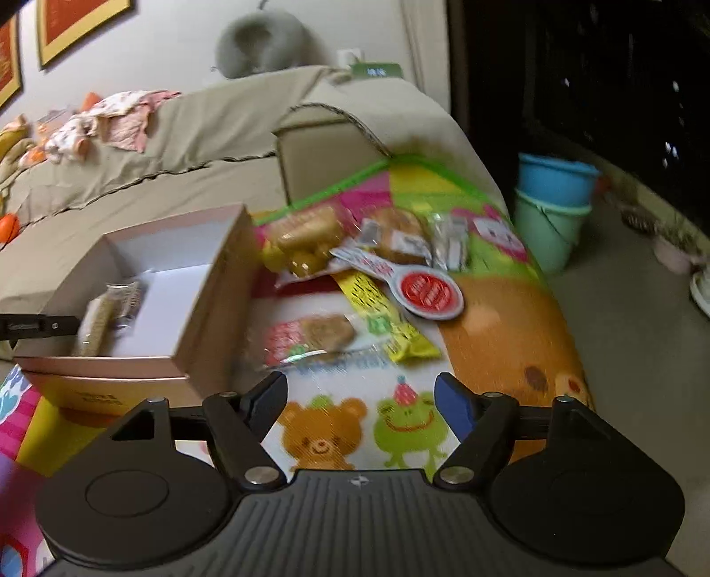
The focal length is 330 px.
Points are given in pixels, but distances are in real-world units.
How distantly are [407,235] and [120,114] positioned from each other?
122.0cm

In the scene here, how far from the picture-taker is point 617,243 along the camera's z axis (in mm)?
1296

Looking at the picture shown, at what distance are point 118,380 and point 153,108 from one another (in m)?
1.142

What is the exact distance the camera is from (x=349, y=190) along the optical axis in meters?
0.433

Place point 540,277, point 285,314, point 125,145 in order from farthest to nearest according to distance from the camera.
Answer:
point 125,145 → point 540,277 → point 285,314

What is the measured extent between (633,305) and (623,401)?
49.6 centimetres

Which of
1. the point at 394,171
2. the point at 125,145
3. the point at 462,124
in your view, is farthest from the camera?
the point at 125,145

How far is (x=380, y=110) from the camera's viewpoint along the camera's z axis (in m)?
0.388

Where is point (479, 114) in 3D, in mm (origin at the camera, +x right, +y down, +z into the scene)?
(294, -455, 690)

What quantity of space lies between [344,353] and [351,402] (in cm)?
4.2

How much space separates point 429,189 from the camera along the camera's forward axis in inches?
17.21

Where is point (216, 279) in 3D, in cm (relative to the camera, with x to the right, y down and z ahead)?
(-10.1, -1.4, 21.7)

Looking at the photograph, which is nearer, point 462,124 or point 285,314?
point 285,314

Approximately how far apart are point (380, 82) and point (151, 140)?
82.3cm

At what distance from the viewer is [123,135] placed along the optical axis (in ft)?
2.824

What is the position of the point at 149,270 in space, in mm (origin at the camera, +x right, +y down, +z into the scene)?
(-249, -34, 333)

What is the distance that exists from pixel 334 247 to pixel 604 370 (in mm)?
948

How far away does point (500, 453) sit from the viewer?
6.5cm

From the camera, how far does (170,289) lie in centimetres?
30.9

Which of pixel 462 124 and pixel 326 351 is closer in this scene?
pixel 326 351

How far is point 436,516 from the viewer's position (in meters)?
0.045

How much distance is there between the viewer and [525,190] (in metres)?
0.989

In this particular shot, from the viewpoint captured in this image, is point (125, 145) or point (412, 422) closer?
point (412, 422)
